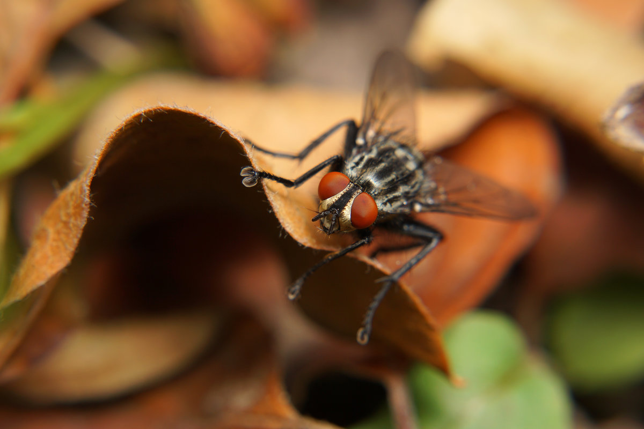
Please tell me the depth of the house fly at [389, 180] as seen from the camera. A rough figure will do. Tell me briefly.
0.03 m.
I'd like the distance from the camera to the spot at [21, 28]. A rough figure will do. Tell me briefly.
0.04 m, roughly.
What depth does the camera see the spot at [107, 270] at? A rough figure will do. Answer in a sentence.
It's roughly 0.04 m from the lens.
